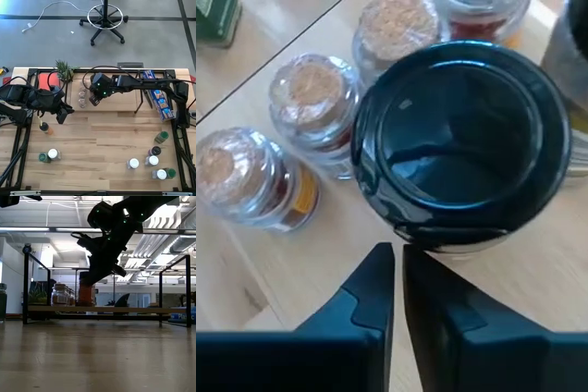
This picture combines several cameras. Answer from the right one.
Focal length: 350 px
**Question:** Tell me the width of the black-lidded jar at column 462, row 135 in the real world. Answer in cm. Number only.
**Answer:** 4.4

